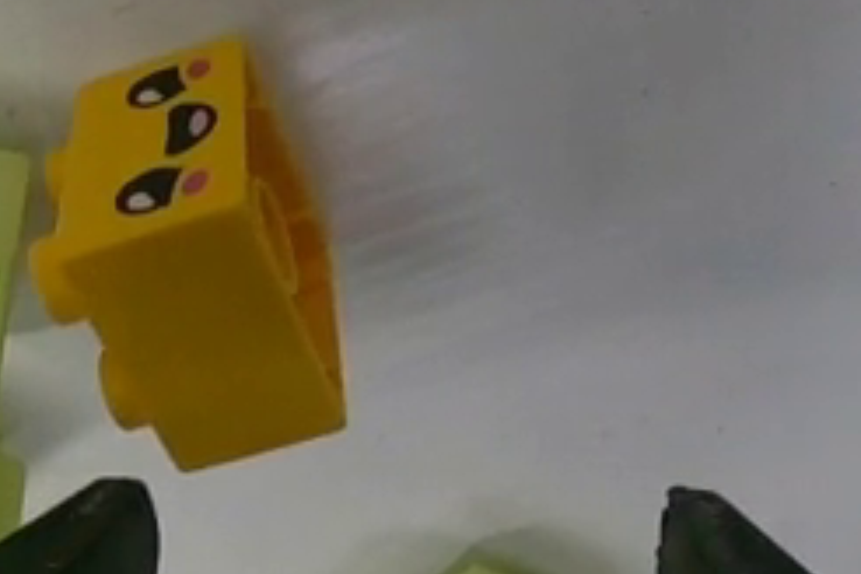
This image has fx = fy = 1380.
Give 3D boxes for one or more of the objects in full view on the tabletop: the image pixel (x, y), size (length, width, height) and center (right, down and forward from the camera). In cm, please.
1. orange toy block: [190, 239], [3.1, 2.4, 3.0], [-2.4, -0.4, 14.6] cm

